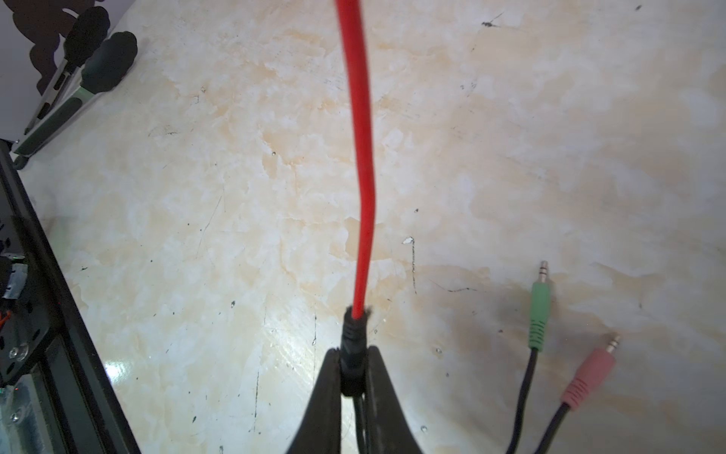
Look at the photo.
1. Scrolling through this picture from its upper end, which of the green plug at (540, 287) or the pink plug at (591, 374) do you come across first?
the green plug
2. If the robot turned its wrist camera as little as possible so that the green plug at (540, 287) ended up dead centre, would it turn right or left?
right
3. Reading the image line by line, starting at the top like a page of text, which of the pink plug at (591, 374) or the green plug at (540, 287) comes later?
the pink plug
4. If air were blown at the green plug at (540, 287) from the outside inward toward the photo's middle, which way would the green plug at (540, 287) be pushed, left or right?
left
